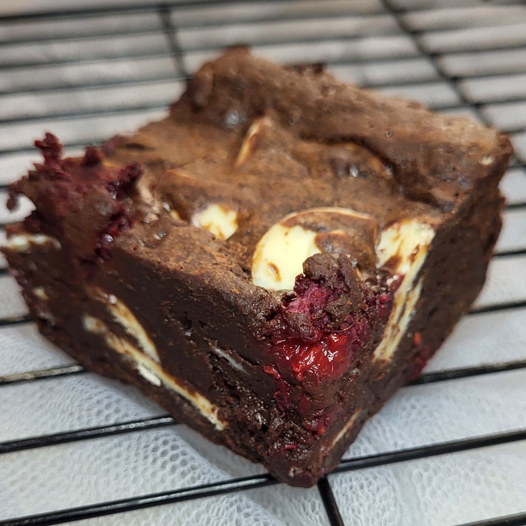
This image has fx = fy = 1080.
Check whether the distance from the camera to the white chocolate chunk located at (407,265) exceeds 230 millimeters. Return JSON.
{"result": false}
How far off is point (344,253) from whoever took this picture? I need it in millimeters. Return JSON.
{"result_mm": 145}
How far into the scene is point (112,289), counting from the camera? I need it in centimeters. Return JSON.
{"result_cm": 15.7}
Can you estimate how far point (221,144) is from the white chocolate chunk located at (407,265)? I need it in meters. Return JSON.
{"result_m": 0.039}
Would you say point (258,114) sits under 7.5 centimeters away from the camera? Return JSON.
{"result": false}
